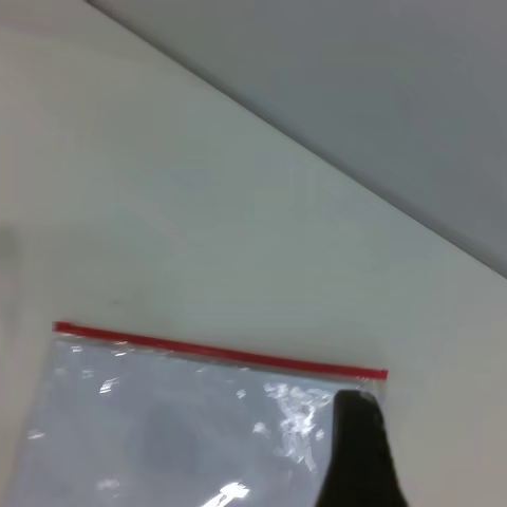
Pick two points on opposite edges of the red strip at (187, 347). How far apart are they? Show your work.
True size ≈ 32.5 cm
Endpoints: (53, 327), (386, 377)
Apparent size = √((386 − 53)² + (377 − 327)²) = 337 px
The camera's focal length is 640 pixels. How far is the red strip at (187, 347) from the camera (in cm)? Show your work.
Distance = focal length × true size ÷ apparent size = 640 × 32.5 ÷ 337 = 61.7 cm
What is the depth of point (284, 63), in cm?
59.1
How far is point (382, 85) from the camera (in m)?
0.519
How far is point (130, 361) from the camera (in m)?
0.617
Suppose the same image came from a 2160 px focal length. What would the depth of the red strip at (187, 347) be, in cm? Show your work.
Distance = focal length × true size ÷ apparent size = 2160 × 32.5 ÷ 337 = 208.3 cm
